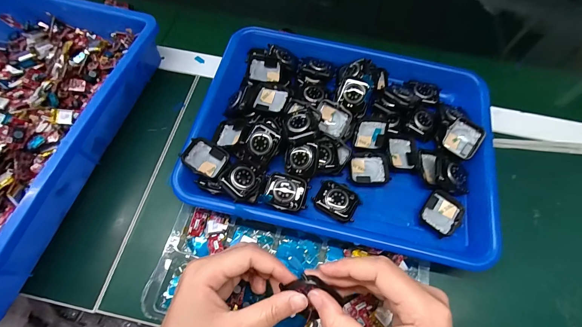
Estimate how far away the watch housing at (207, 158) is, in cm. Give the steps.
Opposite edges: (188, 145), (222, 170)
Physical size ≈ 4.4 cm
Size in the image = √((222 - 188)² + (170 - 145)²) = 42 px
Focal length ≈ 290 px
Depth = focal length · physical size / size in the image = 290 · 4.4 / 42 = 30.4 cm
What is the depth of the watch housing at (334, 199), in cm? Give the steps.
Opposite edges: (318, 190), (355, 211)
Physical size ≈ 4.4 cm
Size in the image = √((355 - 318)² + (211 - 190)²) = 43 px
Depth = focal length · physical size / size in the image = 290 · 4.4 / 43 = 29.7 cm
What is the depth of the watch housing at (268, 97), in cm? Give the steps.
Opposite edges: (254, 99), (288, 99)
Physical size ≈ 3.8 cm
Size in the image = 288 - 254 = 34 px
Depth = focal length · physical size / size in the image = 290 · 3.8 / 34 = 32.4 cm
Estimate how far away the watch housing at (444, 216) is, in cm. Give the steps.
Opposite edges: (426, 200), (460, 225)
Physical size ≈ 4.3 cm
Size in the image = √((460 - 426)² + (225 - 200)²) = 42 px
Depth = focal length · physical size / size in the image = 290 · 4.3 / 42 = 29.7 cm
